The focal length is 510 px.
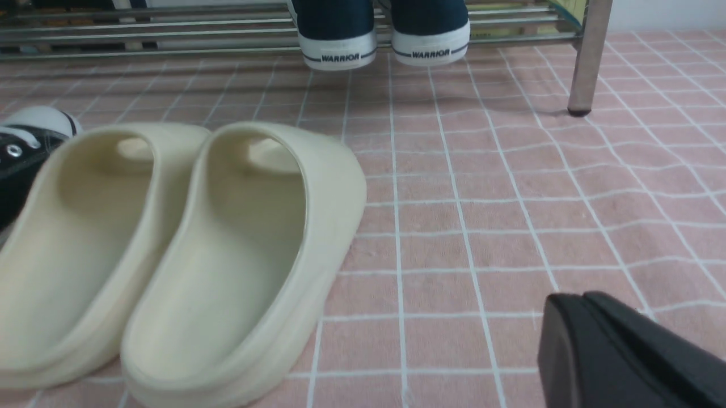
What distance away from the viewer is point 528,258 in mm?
345

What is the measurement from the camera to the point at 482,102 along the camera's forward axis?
0.54 meters

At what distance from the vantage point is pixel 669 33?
2.250ft

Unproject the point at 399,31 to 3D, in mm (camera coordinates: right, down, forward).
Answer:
(22, -157, 445)

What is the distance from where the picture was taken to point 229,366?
9.73 inches

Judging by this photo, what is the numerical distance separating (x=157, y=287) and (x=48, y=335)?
0.06 meters

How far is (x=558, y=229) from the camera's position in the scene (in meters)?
0.37

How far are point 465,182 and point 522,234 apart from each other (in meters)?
0.08

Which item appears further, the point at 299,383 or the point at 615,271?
the point at 615,271

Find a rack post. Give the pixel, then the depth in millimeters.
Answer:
(587, 63), 486 millimeters

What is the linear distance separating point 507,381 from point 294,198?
0.19 meters

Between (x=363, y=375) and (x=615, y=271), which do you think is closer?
(x=363, y=375)

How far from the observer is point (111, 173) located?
0.40 meters

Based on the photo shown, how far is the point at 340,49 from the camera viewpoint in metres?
0.43

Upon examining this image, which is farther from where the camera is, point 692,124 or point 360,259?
point 692,124

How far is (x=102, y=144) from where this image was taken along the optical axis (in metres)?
0.36

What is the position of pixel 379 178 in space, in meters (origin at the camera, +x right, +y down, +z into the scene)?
(0.005, -0.030, 0.434)

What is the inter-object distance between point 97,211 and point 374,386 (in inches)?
9.51
